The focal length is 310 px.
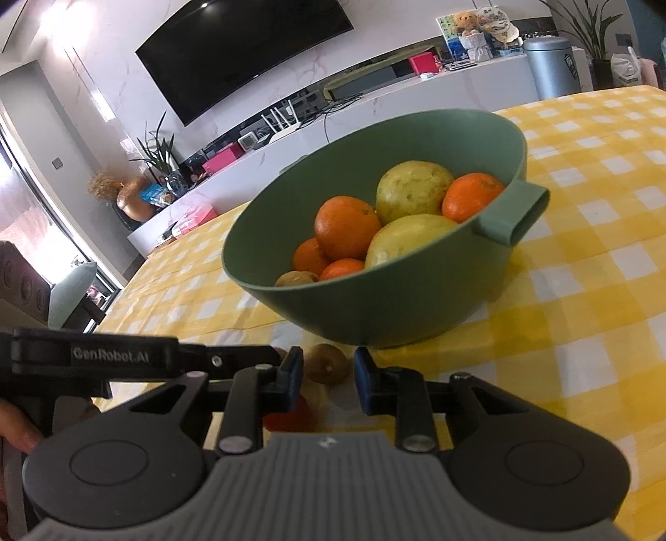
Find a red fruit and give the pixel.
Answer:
[287,416]

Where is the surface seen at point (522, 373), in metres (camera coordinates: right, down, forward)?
(0.094, 0.045, 0.124)

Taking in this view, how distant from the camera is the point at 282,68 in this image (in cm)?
147.9

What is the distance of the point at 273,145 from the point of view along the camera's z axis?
1.582 metres

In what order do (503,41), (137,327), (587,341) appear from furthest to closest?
1. (503,41)
2. (137,327)
3. (587,341)

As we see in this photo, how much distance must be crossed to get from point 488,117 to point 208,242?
17.50 inches

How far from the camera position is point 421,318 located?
134 millimetres

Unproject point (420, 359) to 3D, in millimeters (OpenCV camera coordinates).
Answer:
(50, 43, 161)

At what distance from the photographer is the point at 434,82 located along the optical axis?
1224 mm

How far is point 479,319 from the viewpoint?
15.9 centimetres

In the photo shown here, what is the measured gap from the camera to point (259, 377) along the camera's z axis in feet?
0.314

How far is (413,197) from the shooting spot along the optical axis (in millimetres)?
184

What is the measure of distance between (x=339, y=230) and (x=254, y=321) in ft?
0.387

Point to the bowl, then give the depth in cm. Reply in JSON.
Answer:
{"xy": [374, 308], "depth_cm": 12.4}

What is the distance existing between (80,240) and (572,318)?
2.929 metres

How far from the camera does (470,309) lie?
0.489 feet

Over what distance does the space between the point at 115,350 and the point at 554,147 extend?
1.263 ft

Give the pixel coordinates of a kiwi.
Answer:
(296,277)

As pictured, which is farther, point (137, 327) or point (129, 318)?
point (129, 318)

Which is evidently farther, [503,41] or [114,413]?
[503,41]

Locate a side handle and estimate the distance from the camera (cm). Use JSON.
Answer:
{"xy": [516, 212], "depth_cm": 9.1}
